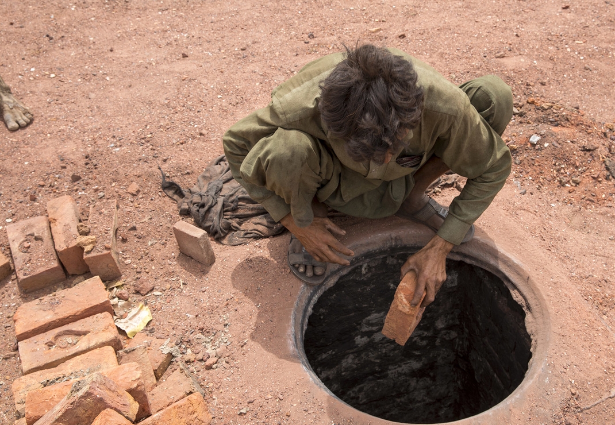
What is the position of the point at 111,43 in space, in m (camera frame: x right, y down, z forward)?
(-1.94, -1.67, 4.92)

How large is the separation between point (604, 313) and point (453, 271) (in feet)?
2.81

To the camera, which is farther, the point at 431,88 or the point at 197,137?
the point at 197,137

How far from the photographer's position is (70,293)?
266 centimetres

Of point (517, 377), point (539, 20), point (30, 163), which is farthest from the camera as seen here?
point (539, 20)

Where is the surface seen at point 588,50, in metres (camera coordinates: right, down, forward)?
(2.48, -1.43, 4.39)

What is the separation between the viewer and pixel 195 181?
355 cm

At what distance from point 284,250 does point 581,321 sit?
1.61m

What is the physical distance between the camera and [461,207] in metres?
2.54

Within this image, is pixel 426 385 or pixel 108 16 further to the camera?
pixel 108 16

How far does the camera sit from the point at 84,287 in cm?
271

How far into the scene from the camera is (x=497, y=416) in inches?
86.0

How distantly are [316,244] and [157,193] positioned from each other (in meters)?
1.35

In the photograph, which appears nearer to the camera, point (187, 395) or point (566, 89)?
point (187, 395)

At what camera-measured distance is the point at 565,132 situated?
358 cm

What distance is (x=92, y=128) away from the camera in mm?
3918

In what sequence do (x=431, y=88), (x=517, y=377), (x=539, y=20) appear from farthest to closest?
(x=539, y=20)
(x=517, y=377)
(x=431, y=88)

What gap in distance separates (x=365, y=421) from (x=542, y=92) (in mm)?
3031

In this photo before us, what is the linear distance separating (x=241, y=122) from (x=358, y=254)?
1044 millimetres

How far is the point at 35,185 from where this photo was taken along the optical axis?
137 inches

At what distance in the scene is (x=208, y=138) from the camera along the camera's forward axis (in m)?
3.87

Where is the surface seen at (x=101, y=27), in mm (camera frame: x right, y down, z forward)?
(-2130, -1916, 5145)

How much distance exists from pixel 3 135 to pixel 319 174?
9.41 feet
